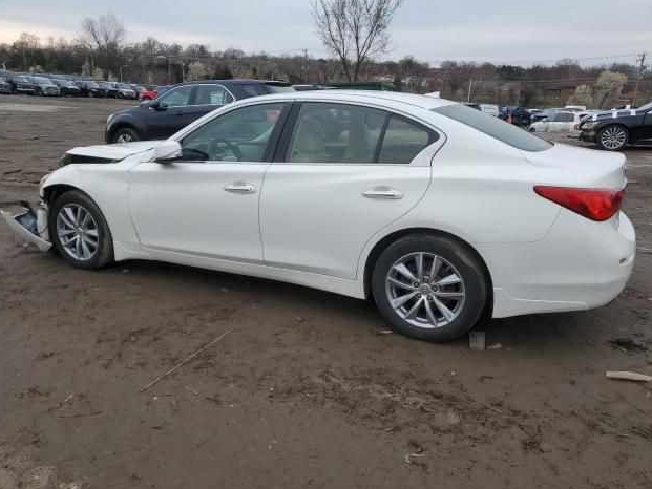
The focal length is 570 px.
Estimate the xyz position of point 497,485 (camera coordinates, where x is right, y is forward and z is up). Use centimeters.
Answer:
(74, 244, -104)

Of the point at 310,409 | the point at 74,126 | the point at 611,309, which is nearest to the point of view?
the point at 310,409

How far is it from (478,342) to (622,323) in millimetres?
1187

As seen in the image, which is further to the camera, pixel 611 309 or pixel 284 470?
pixel 611 309

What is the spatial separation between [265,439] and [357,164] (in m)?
1.86

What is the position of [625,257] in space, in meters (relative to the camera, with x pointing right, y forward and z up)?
(1.78, 3.37, -0.08)

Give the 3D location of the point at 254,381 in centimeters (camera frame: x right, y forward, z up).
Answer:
(-41, 324, -78)

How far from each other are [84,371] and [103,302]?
3.56 feet

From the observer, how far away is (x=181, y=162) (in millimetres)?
4363

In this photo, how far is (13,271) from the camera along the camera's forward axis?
498 centimetres

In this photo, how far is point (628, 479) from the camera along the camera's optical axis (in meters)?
2.49

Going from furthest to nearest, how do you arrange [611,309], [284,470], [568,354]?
[611,309] → [568,354] → [284,470]

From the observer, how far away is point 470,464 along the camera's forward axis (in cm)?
257

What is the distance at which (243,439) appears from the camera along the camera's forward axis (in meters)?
2.74

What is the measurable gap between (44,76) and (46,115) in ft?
109

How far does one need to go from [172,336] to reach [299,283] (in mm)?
942

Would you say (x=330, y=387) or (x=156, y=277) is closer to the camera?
(x=330, y=387)

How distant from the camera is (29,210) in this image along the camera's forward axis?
540 cm

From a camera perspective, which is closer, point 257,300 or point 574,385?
point 574,385

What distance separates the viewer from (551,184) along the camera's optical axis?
3234 mm

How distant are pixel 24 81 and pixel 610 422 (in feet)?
173

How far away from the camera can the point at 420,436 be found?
9.07ft

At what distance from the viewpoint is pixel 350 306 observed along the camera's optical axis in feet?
14.2
